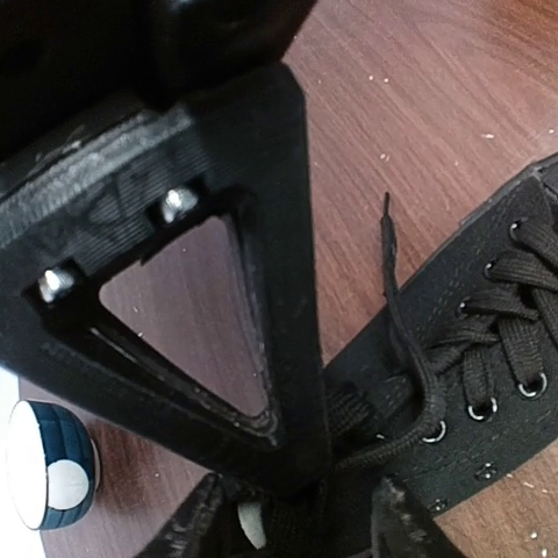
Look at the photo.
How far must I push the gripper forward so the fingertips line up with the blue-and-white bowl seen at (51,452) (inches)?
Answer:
3.8 inches
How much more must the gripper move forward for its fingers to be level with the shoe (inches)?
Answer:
1.0 inches
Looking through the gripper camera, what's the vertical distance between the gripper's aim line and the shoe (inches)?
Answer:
up 1.4 inches
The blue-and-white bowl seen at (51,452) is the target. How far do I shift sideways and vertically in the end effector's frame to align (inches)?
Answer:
left 7.1 inches; down 4.6 inches
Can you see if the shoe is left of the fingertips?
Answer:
nope
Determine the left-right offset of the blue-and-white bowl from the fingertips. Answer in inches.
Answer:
left 7.1 inches
